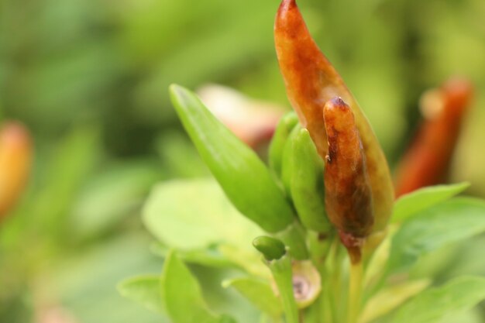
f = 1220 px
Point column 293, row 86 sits 18.3 centimetres from the camera.
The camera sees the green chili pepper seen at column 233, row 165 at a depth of 18.7 centimetres.
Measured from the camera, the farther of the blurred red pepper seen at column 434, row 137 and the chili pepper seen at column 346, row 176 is the blurred red pepper.
